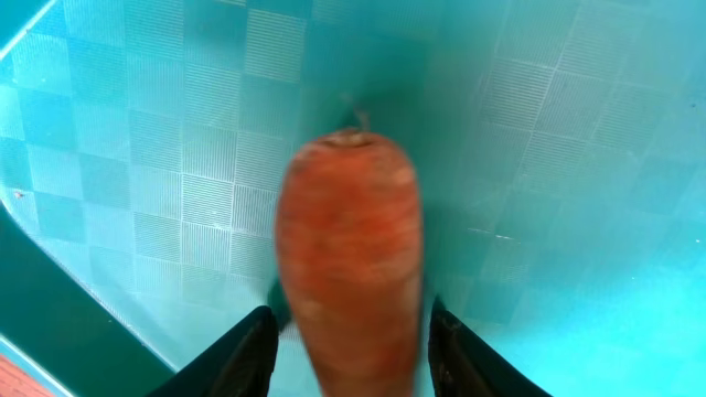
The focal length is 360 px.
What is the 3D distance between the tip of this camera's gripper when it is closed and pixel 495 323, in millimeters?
39

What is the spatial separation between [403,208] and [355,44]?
0.035 m

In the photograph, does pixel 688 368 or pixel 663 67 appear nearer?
pixel 663 67

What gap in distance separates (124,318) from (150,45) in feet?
0.246

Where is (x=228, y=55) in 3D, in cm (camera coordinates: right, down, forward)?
(-2.6, -3.0, 7.5)

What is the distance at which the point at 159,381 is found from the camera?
10.6 cm

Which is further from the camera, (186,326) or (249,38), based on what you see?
(186,326)

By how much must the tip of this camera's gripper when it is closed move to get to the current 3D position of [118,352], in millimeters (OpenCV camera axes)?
(-66, 10, 6)

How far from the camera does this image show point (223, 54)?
0.246ft

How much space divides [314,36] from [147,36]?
3.6 cm

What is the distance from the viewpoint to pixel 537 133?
7.8 cm

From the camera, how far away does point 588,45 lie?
71mm

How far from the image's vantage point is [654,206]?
8.2 cm

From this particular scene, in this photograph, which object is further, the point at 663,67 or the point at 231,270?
the point at 231,270

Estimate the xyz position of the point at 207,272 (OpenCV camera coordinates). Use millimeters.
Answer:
(-39, 19, 95)

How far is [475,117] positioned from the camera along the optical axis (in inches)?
3.03

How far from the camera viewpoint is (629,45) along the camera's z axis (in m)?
0.070

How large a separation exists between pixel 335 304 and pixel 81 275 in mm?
73

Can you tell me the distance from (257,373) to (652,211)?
0.322 feet

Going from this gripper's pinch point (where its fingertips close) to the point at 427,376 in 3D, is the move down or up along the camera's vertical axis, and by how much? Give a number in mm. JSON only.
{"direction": "down", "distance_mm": 18}

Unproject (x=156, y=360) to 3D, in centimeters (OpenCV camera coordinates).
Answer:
(-5.9, 4.8, 10.6)

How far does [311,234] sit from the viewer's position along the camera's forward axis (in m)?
0.076

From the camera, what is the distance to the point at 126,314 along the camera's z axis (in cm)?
10.1

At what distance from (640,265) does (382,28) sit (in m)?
0.084

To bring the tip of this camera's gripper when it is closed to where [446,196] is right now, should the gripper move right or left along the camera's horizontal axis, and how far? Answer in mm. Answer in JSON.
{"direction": "right", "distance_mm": 22}
